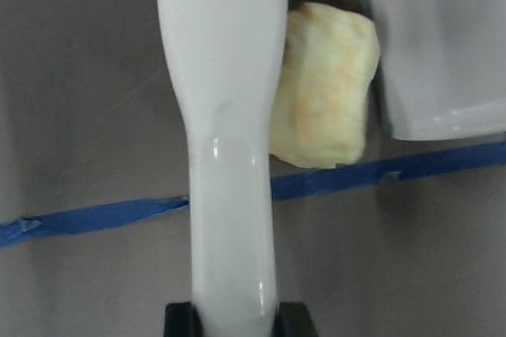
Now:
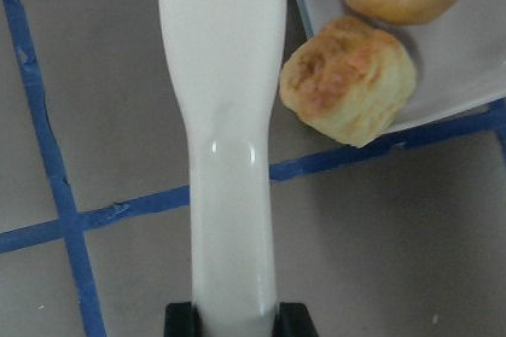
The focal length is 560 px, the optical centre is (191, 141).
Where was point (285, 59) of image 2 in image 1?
hidden
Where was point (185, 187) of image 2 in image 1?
[117, 204]
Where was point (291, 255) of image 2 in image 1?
hidden
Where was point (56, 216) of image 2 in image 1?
out of view
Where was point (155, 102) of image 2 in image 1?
[88, 91]
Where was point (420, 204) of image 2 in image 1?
[413, 253]
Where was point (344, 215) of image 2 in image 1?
[317, 259]
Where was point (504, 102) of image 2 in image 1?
out of view
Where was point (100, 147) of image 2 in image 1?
[10, 143]
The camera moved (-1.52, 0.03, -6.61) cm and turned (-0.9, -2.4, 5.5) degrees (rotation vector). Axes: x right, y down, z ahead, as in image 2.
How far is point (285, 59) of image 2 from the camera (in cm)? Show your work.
Match in image 1: hidden, so can't triangulate
Depth by eye: about 30.1 cm
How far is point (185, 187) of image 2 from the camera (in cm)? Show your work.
Match in image 1: (117, 204)
Lens distortion: small
Corrected for the turn = (117, 204) rotated by (0.9, 2.4, -5.5) degrees = (147, 200)
Parallax in x = 147 - 185 = -38 px
Pixels from centre = 147 - 191 = -44 px
Depth = (focal length * move right - pixels from centre * move ahead) / parallax = (560 * (-1.52) - (-44) * (-6.61)) / (-38) = (-851.2 - 290.84) / (-38) = -1142.04 / (-38) = 30.1 cm
